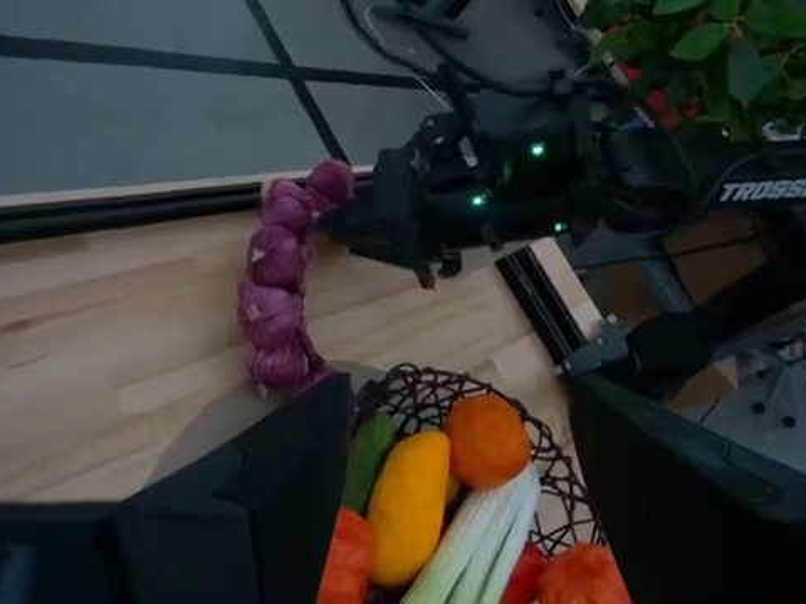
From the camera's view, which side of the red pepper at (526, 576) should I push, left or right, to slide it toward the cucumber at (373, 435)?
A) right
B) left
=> A
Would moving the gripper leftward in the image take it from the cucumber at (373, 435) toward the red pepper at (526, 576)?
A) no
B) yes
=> A
